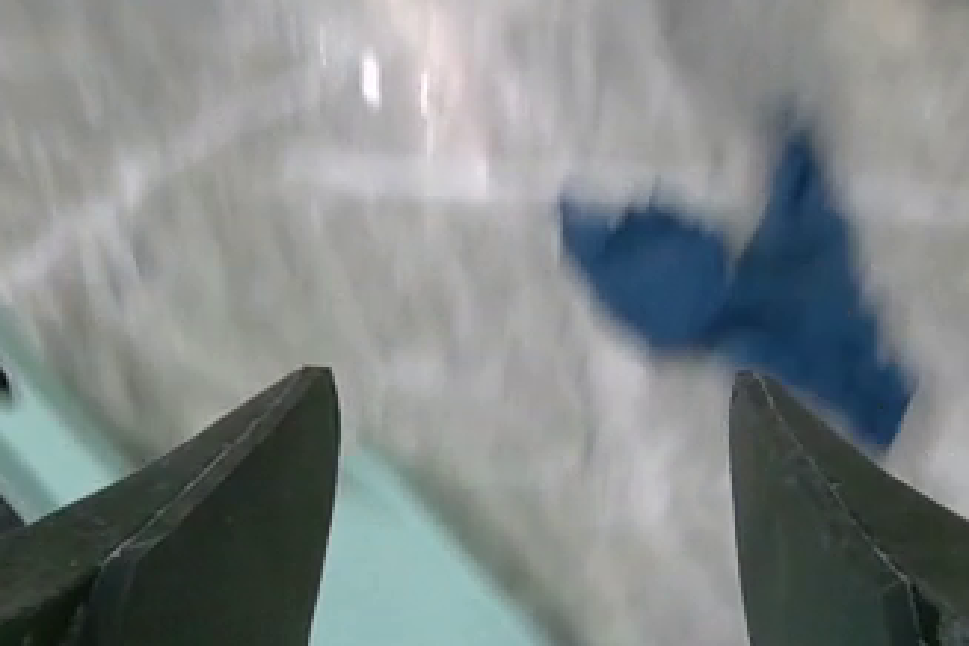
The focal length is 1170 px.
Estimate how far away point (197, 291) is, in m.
0.324
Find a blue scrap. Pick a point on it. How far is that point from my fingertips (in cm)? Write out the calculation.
Where the fingertips would meet: pixel (526, 405), depth ≈ 14.9 cm
Blue scrap: pixel (777, 309), depth ≈ 27.9 cm
Ahead = object depth - fingertip depth = 27.9 - 14.9 = 13.0 cm
Right of the fingertips ≈ 5.6 cm
Down from the fingertips ≈ -0.7 cm
Distance = sqrt(ahead^2 + right^2 + down^2) = sqrt(13.0^2 + 5.6^2 + (-0.7)^2) = 14.2 cm
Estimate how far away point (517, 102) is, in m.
0.303
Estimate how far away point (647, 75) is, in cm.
29.6
